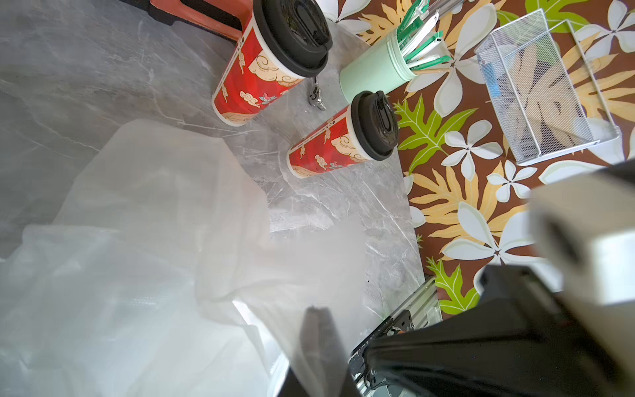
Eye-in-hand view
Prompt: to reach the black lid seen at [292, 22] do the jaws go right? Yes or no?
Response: no

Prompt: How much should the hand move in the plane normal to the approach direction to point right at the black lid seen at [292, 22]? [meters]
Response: 0.022 left, then 0.129 up

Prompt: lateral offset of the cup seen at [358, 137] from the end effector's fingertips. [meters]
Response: 0.053 right

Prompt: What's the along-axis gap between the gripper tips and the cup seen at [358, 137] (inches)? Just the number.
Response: 8.5

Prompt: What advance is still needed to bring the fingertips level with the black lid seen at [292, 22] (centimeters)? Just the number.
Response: 18.6

